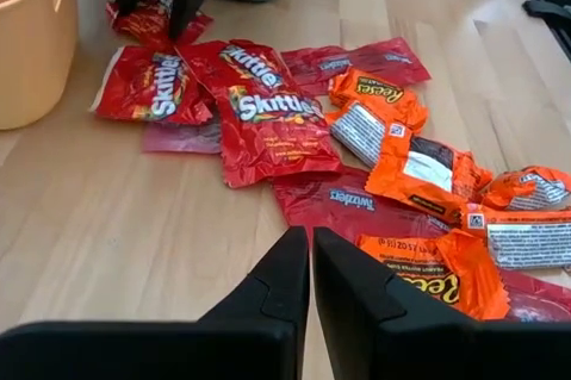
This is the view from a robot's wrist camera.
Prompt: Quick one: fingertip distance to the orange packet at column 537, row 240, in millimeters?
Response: 166 mm

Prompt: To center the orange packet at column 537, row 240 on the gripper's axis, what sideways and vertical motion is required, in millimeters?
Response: 132 mm to the right; 47 mm down

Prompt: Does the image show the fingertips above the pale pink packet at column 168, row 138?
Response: no

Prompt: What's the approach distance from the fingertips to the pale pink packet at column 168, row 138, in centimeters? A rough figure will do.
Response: 13 cm

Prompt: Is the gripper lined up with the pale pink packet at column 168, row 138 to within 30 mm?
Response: no

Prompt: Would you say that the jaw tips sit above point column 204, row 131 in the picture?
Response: no

